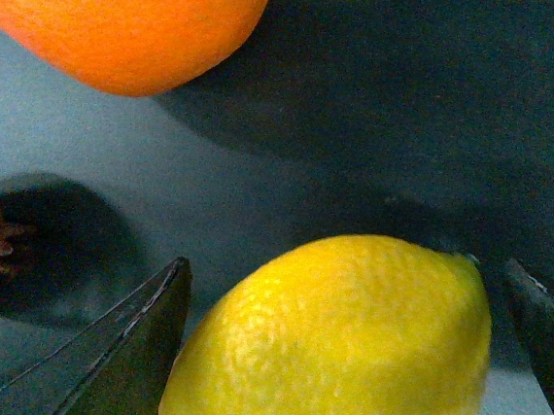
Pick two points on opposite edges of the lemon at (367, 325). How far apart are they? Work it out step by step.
Physical size ~ 6.7 cm
Opposite edges: (199, 325), (490, 325)
Apparent size = 490 - 199 = 291 px
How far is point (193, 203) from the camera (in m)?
0.137
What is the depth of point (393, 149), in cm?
13.5
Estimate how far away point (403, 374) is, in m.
0.072
